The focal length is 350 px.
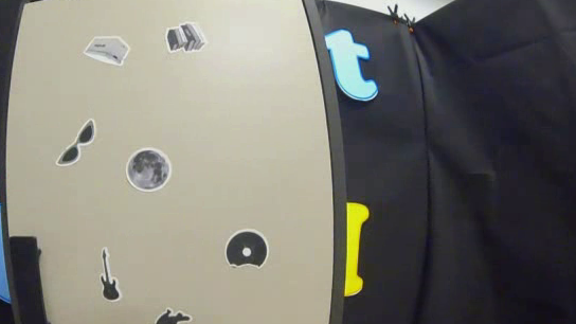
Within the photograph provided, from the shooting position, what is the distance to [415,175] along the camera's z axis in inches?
37.77

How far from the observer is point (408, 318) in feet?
2.97

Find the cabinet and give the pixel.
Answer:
[168, 230]

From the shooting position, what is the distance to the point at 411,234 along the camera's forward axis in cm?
93.1

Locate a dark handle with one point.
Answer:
(29, 291)

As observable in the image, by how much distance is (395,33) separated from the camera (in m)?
1.01

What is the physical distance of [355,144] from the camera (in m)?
0.90

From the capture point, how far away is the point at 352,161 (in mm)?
890

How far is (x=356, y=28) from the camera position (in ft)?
3.11

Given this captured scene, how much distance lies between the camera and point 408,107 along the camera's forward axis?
3.193 feet
